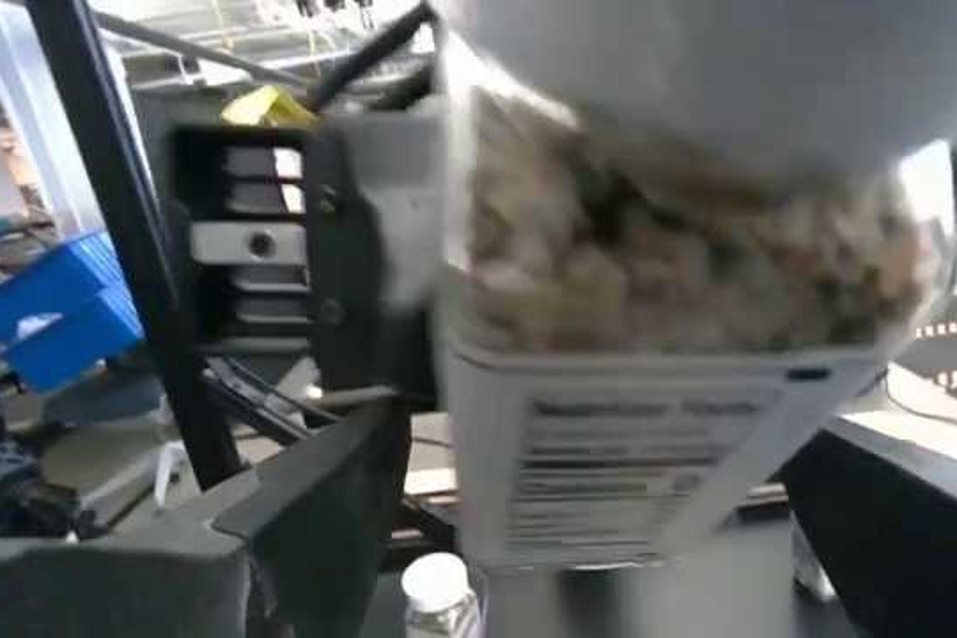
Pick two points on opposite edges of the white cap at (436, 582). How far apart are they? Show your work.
Actual size ≈ 4.7 cm
Endpoints: (404, 593), (466, 572)
Size in pixels = √((466 − 404)² + (593 − 572)²) = 65 px
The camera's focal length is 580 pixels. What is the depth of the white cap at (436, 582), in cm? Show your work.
Depth = focal length × actual size / size in pixels = 580 × 4.7 / 65 = 41.9 cm
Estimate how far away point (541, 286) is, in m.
0.045
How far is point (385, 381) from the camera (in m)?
0.115
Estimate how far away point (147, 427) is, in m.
2.890
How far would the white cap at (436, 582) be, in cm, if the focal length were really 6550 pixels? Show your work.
Depth = focal length × actual size / size in pixels = 6550 × 4.7 / 65 = 473.6 cm
